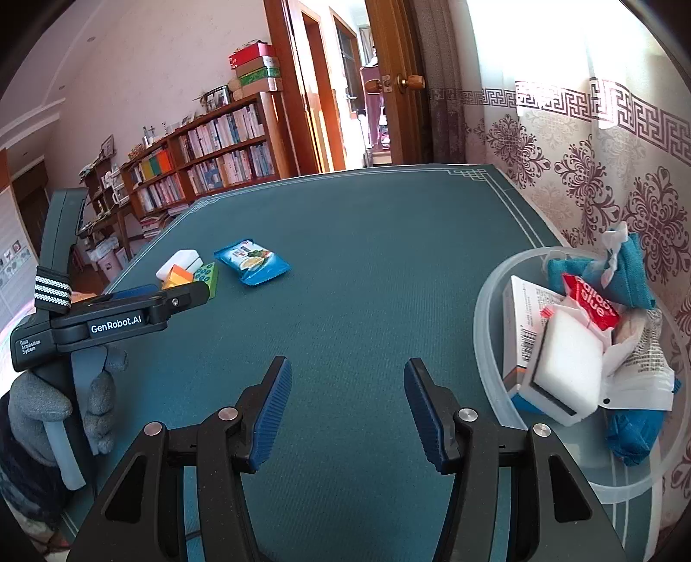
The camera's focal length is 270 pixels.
The scene depth at the bookshelf seen at column 207, row 151 is 1399 mm.
The box seen at column 525, row 311 has a depth from the camera of 152 mm.
In camera coordinates, the spot at column 159, row 169 has a depth of 1545 mm.
